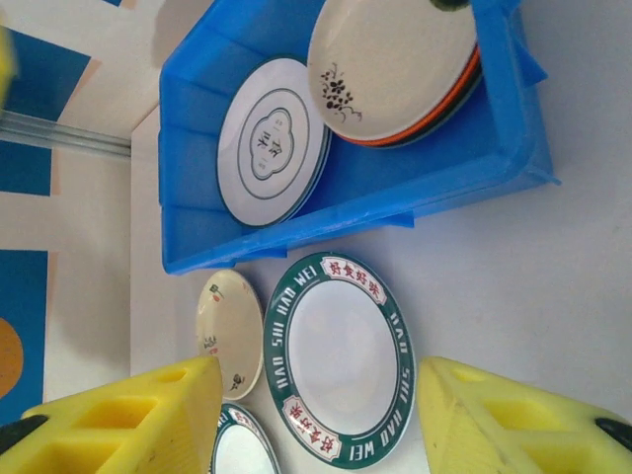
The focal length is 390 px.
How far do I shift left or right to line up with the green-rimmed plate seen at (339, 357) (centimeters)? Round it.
2 centimeters to the right
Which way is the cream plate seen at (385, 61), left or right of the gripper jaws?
right
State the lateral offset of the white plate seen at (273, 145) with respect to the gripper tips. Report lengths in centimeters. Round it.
5 centimeters to the left
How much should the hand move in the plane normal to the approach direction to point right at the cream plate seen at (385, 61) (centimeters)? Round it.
5 centimeters to the right, 6 centimeters up
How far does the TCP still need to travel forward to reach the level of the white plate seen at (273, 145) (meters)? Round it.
0.34 meters
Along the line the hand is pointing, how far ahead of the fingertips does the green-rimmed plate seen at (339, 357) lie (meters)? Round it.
0.19 meters
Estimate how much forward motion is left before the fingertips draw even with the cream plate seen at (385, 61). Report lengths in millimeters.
257 millimeters
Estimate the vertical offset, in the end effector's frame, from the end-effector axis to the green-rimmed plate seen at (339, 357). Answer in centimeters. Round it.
18 centimeters down
